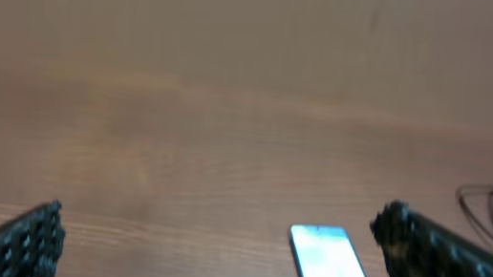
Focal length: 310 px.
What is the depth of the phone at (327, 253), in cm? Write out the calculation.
Actual size ≈ 8.0 cm
Edges: (292, 253), (356, 253)
Size in pixels = 356 − 292 = 64 px
Depth = focal length × actual size / size in pixels = 310 × 8.0 / 64 = 38.8 cm
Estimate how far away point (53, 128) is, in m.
0.491
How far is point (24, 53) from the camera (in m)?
0.668
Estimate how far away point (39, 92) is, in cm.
56.6
